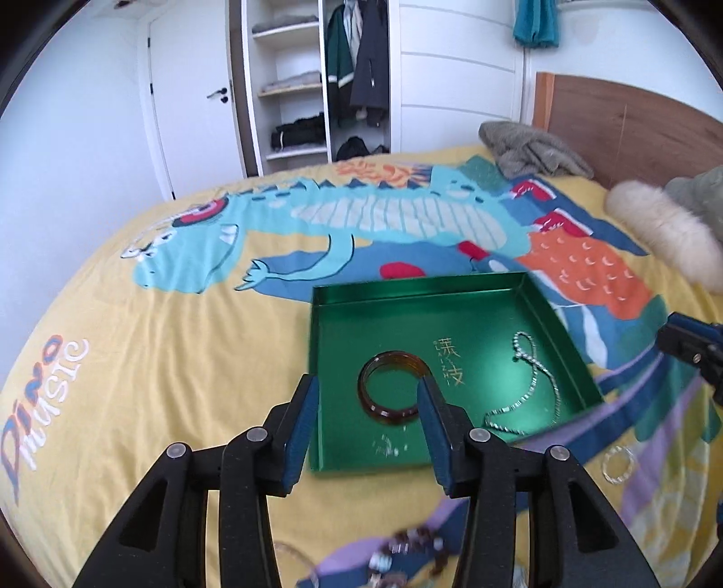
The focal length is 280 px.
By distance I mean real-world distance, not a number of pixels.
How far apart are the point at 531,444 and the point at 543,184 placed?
2.121 ft

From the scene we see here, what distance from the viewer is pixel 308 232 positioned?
512 millimetres

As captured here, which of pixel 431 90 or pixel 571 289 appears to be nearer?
pixel 571 289

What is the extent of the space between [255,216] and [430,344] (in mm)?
509

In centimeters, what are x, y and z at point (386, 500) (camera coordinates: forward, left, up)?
(19.1, -1.5, -16.0)

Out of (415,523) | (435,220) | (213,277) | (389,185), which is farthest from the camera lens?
(389,185)

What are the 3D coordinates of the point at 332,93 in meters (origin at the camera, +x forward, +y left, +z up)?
(1.108, 0.180, 1.098)

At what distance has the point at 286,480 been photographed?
0.199 ft

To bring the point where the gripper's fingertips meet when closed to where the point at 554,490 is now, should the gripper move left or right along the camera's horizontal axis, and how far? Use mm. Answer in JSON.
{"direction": "right", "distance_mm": 48}

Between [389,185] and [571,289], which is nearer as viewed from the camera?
[571,289]

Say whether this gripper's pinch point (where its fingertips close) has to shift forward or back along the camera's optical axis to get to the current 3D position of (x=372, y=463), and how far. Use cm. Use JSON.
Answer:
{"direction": "forward", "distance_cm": 8.6}

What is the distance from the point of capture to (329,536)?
6.69 inches

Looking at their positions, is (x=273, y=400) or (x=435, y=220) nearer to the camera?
(x=273, y=400)

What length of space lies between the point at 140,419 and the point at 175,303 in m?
0.199

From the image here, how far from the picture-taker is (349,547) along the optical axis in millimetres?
163

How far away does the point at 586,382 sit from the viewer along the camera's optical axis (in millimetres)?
233

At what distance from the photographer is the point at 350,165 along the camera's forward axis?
89.9cm

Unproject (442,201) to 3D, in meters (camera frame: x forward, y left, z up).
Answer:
(0.597, -0.174, 0.247)

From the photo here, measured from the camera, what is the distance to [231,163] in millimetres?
1565

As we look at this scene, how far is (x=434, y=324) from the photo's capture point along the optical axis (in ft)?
1.084

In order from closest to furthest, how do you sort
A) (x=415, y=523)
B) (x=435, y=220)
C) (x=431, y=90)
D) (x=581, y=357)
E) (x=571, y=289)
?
(x=415, y=523) < (x=581, y=357) < (x=571, y=289) < (x=435, y=220) < (x=431, y=90)

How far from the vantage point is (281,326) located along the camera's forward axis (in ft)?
1.104

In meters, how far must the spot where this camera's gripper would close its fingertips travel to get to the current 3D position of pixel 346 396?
0.148

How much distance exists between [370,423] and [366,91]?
143.0 cm

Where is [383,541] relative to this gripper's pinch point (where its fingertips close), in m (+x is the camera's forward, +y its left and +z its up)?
(0.034, -0.013, -0.151)

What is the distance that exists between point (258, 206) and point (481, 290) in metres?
0.567

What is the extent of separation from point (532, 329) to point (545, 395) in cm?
9.8
